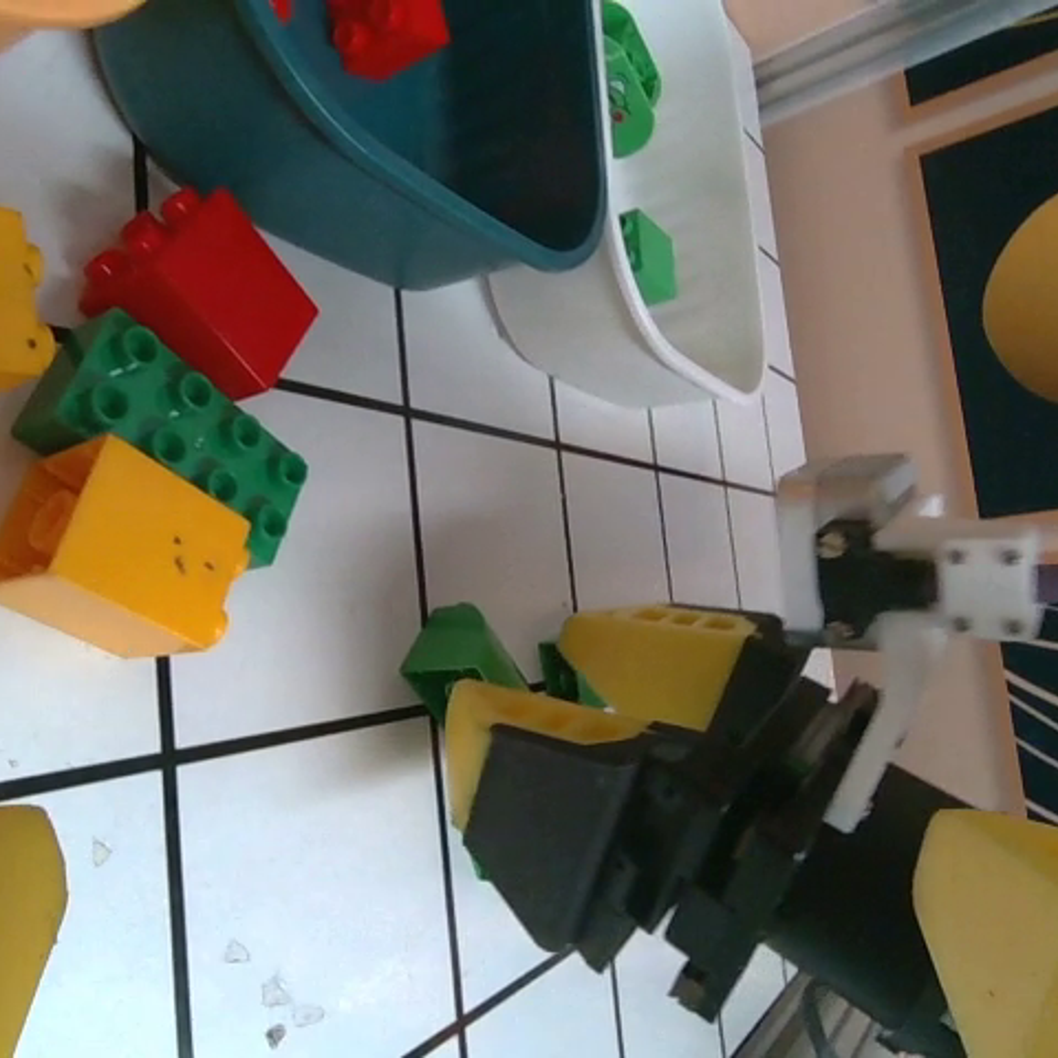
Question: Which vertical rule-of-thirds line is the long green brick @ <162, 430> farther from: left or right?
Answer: right

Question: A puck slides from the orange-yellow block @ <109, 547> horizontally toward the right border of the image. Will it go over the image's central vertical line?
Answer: yes

